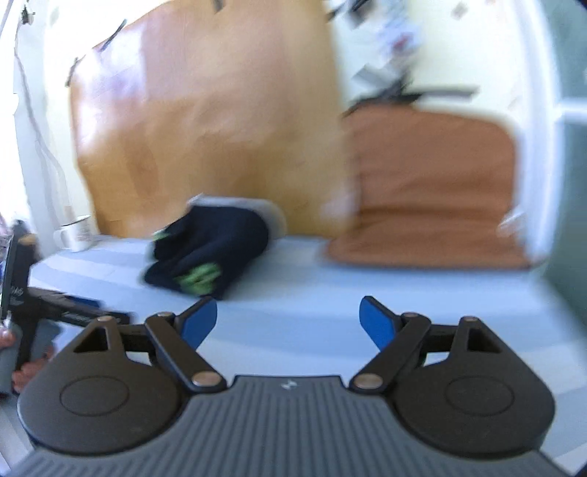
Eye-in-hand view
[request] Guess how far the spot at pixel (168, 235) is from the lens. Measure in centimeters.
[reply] 43.2cm
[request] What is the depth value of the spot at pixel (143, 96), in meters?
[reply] 0.492m
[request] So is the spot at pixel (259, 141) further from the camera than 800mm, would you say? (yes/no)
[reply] No
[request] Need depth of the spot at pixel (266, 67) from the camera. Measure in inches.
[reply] 16.3in
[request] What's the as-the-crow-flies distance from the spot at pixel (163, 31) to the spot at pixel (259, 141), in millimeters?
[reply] 382mm
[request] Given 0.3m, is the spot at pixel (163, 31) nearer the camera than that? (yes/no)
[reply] No
